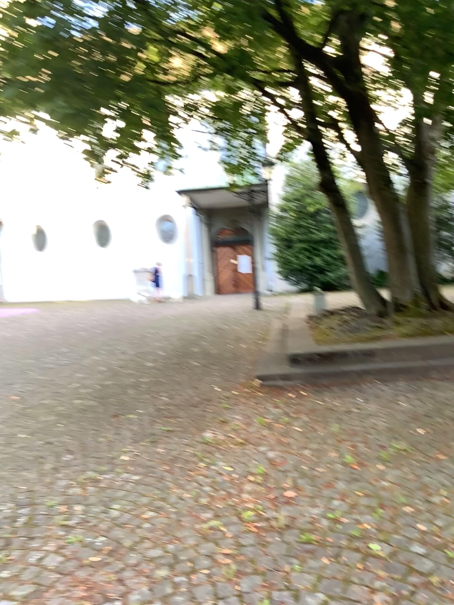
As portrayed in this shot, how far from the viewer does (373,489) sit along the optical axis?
8.94 ft

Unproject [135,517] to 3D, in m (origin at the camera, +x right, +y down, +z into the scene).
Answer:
(-0.48, 1.17, 2.65)

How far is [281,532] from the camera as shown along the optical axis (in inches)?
94.2

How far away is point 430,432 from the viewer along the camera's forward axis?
349 centimetres

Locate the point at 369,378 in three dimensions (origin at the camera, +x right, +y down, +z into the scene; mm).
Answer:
(1409, 812, 4957)

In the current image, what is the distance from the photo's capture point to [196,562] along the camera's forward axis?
2180 mm

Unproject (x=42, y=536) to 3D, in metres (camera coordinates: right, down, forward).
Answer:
(-0.93, 1.21, 2.54)

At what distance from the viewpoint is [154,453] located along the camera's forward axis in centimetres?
353

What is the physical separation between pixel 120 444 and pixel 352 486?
1.78 meters

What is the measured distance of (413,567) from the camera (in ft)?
6.61

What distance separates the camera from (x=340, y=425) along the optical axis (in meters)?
3.80

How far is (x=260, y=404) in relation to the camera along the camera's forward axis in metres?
4.58

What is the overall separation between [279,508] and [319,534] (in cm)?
33

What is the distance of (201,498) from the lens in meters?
2.81
